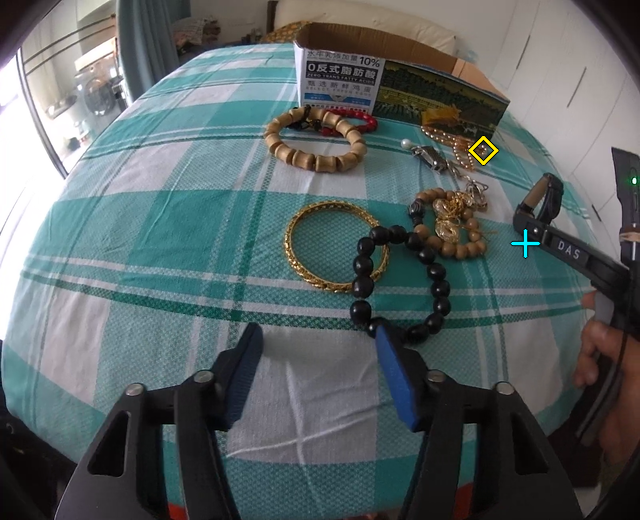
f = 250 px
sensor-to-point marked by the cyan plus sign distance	18 centimetres
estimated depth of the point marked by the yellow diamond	24 centimetres
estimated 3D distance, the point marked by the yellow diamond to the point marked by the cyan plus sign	14 centimetres
